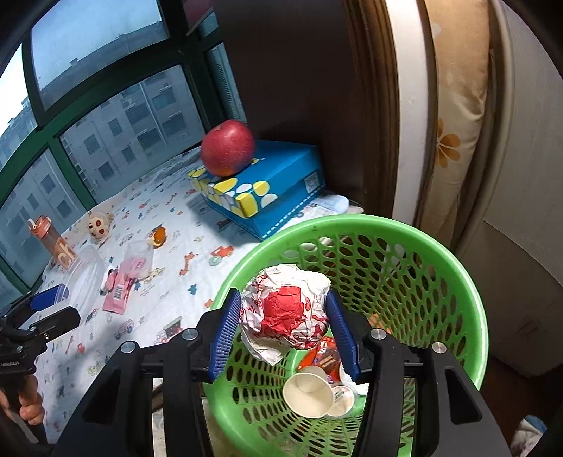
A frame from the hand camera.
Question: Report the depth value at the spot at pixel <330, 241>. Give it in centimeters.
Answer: It's roughly 26.2 cm from the lens.

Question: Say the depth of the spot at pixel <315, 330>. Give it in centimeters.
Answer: About 10.8 cm.

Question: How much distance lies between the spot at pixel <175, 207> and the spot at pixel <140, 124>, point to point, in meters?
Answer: Best guess: 0.475 m.

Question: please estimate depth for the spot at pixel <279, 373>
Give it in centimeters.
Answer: 28.2 cm, roughly.

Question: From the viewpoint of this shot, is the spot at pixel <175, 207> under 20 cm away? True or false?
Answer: False.

